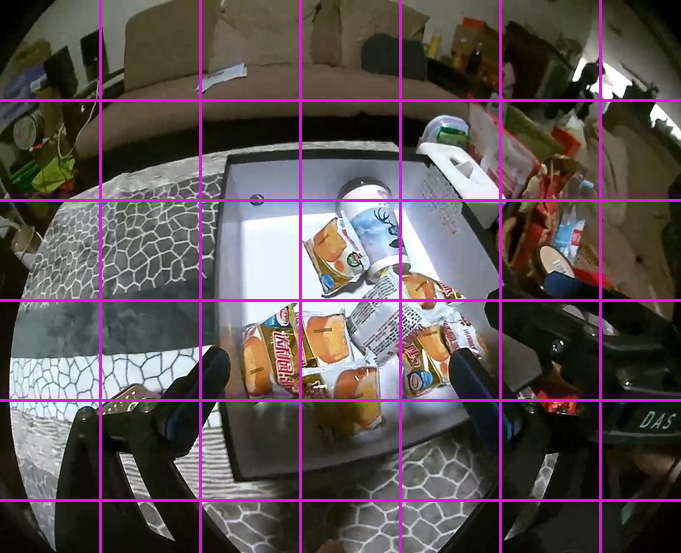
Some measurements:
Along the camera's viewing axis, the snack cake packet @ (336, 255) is 304 mm out.
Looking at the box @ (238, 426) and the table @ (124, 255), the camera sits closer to the box.
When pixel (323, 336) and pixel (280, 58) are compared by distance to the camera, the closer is pixel (323, 336).
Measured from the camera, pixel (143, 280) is 294 mm away.
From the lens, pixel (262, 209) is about 365 mm away.
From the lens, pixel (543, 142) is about 341 mm away.
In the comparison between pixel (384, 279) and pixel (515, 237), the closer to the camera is pixel (384, 279).
